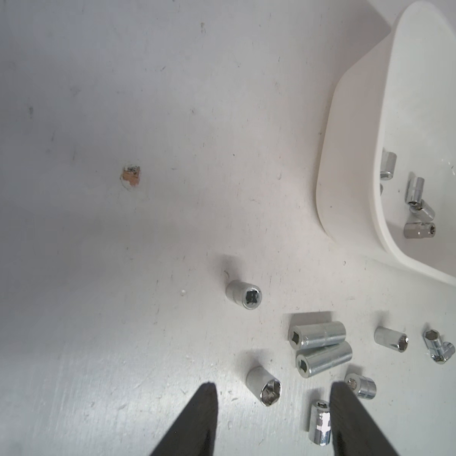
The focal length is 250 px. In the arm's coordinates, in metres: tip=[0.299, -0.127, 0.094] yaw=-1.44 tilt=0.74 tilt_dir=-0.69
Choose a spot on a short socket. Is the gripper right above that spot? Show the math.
Short socket: at (241, 292)
Spot straight below the gripper: (188, 326)
Offset right in the picture ≈ 0.027 m
Offset up in the picture ≈ 0.020 m
Picture right, in the arm's axes = (cos(yaw), sin(yaw)) = (cos(-1.44), sin(-1.44)) = (0.130, -0.991)
Picture up, in the arm's axes = (-sin(yaw), cos(yaw)) = (0.991, 0.130)
Move = offset right × picture right + offset up × picture up = 0.027 × (0.130, -0.991) + 0.020 × (0.991, 0.130) = (0.023, -0.024) m
Goal = tip + move = (0.299, -0.127) + (0.023, -0.024) = (0.322, -0.151) m
Distance to move = √(0.023² + (-0.024)²) = 0.033 m
Lined up (within 0.02 m)? 0.033 ≥ 0.02, so no
